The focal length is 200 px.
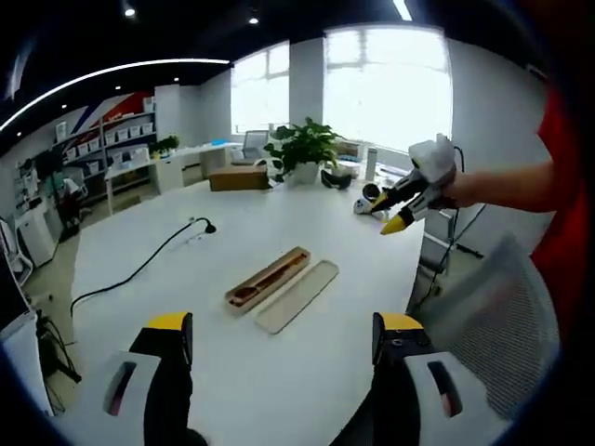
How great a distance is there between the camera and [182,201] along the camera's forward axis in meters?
0.847

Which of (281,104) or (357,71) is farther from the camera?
(281,104)

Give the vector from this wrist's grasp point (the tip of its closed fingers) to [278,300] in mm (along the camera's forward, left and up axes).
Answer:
(256, 21, -104)

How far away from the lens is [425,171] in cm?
25.2

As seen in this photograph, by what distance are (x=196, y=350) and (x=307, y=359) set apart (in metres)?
0.191

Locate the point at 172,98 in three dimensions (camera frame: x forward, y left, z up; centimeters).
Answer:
(394.3, 331.0, 354.4)

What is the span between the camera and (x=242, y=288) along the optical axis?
38.0 cm

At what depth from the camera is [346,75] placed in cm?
212.1

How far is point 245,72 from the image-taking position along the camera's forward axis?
3265mm

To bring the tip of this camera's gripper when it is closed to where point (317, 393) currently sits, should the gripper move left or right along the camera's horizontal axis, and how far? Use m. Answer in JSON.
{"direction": "right", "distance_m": 0.043}

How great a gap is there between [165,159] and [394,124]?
10.700 ft

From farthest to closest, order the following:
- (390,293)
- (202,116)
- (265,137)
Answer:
(202,116)
(265,137)
(390,293)

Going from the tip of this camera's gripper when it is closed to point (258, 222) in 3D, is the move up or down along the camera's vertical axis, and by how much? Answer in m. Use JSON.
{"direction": "up", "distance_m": 0.059}

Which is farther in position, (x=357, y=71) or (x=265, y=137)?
(x=265, y=137)

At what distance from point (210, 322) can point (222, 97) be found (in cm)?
520.4

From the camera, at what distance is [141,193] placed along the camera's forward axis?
3.213 m

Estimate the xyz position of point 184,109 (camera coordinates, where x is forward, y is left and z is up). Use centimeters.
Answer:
(432.8, 302.9, 332.2)

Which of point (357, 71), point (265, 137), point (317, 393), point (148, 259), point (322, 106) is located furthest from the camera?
point (265, 137)

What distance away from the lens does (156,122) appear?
3.860 meters

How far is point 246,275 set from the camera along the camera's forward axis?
44.6cm

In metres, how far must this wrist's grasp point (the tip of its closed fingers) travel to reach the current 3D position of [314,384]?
0.222

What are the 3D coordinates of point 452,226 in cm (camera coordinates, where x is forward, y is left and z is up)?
(112.7, -124.1, -1.0)

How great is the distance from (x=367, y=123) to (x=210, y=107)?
426.2 cm

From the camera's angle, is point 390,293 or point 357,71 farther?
point 357,71

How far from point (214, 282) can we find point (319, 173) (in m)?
0.902

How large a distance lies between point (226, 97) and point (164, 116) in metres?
1.912

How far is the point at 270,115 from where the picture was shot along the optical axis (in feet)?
10.966
